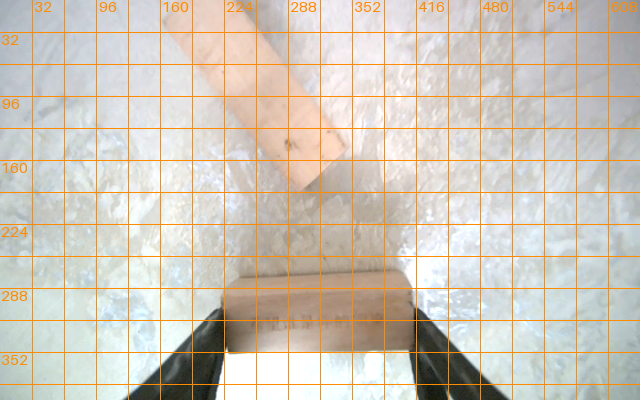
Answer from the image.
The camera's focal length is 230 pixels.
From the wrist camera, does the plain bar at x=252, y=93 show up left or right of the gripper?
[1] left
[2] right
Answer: 1
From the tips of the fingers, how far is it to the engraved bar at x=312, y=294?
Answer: 0.7 in
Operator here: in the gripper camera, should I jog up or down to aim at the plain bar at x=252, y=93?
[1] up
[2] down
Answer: 1
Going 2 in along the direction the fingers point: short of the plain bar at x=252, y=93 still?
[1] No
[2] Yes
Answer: 1
